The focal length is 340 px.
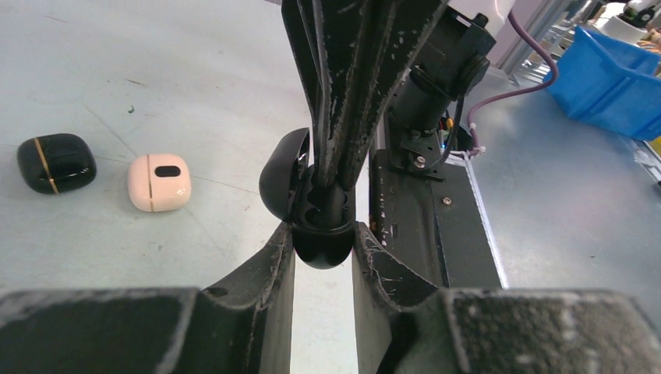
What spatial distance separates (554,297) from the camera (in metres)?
0.034

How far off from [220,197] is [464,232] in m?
0.243

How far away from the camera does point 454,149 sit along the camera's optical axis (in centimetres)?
44.9

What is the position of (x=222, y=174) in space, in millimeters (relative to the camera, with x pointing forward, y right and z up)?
(311, -103, 13)

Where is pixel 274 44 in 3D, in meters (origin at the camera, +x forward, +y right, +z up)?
(0.497, -0.087, 0.214)

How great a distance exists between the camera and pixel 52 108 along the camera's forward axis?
0.995 ft

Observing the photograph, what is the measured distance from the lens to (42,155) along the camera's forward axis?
24.3cm

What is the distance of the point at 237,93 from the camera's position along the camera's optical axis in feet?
1.298

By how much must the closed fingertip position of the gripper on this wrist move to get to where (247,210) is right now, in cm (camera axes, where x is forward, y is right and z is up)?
(14.4, -7.2, -0.2)

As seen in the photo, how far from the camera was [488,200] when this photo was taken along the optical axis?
396 millimetres

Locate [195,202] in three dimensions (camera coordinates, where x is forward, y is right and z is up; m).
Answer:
(0.283, -0.117, -0.013)

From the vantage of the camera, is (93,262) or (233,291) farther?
(93,262)

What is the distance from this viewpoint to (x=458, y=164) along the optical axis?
0.423m

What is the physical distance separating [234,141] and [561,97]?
2.093 feet

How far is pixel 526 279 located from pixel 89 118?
447 millimetres

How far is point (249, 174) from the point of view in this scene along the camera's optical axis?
12.64 inches

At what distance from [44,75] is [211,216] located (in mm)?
232

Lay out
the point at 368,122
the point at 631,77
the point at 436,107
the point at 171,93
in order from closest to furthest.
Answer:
the point at 368,122
the point at 171,93
the point at 436,107
the point at 631,77

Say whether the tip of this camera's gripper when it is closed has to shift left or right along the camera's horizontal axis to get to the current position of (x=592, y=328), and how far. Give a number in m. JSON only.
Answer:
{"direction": "right", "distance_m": 0.027}

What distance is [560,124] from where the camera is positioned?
60.1 centimetres

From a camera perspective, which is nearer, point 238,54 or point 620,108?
point 238,54

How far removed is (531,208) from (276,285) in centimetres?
42.0

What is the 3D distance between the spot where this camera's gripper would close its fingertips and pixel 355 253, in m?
0.041

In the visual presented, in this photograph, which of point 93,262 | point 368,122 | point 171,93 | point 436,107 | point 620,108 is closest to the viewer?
point 368,122

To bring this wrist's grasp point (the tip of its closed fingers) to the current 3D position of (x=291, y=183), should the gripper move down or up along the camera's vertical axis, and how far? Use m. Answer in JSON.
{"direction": "up", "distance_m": 0.019}

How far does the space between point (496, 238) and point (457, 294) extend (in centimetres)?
36.3

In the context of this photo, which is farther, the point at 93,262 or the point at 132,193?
the point at 132,193
